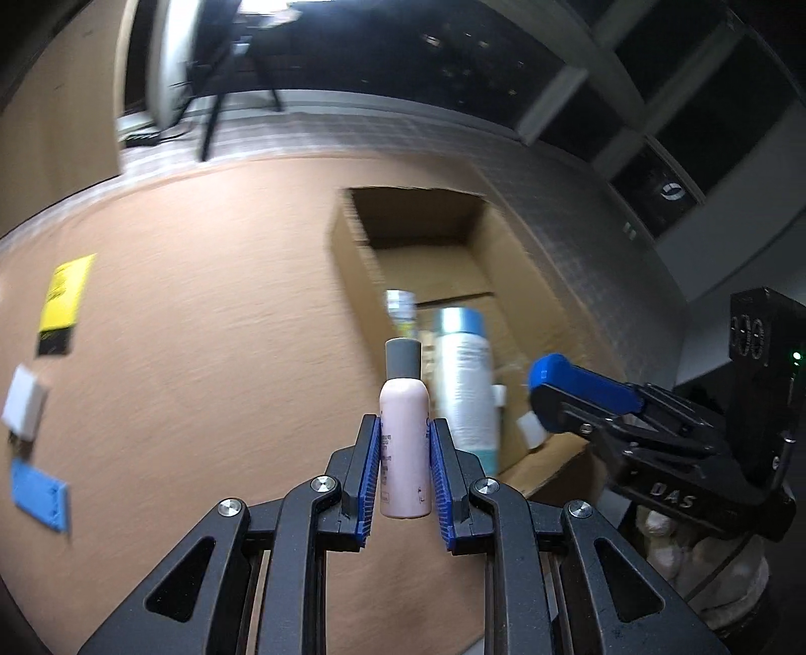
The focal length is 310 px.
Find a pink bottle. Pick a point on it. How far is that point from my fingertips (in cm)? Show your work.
Where the fingertips would meet: at (403, 424), depth ≈ 13.1 cm
Pink bottle: at (404, 394), depth ≈ 11.2 cm
Forward = object depth - fingertip depth = 11.2 - 13.1 = -1.9 cm
Right of the fingertips ≈ 0.0 cm
Down from the fingertips ≈ -1.6 cm
Total distance = √(forward² + right² + down²) = √((-1.9)² + 0.0² + (-1.6)²) = 2.5 cm
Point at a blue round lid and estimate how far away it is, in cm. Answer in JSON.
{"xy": [452, 319], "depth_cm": 24.4}
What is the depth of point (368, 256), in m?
0.20
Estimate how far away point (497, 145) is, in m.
0.62
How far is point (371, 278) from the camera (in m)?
0.19
